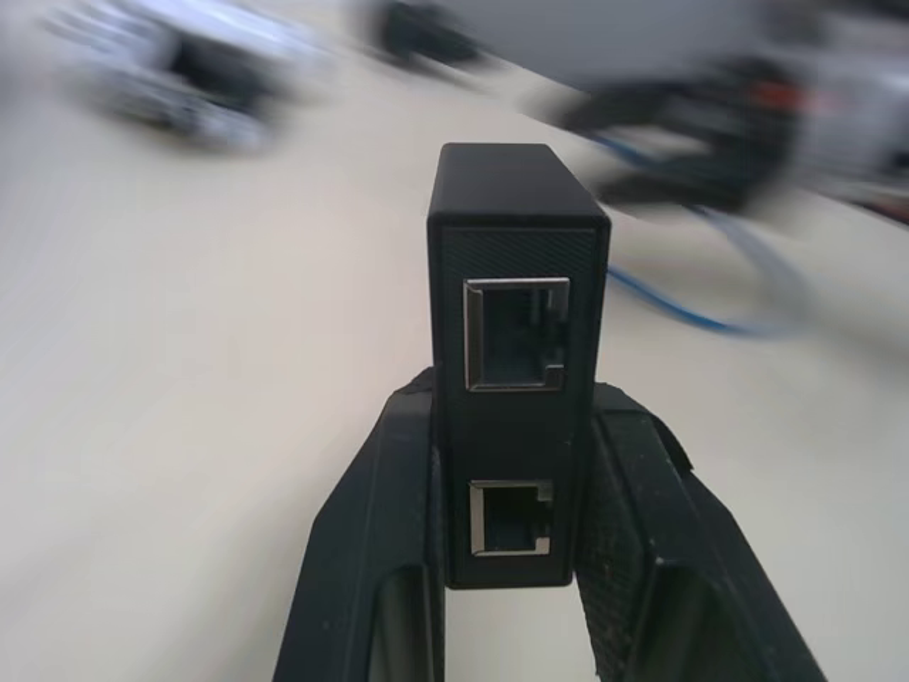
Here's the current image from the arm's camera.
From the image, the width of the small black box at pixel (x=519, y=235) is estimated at 2.0 cm.
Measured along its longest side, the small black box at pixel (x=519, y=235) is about 7.3 cm.
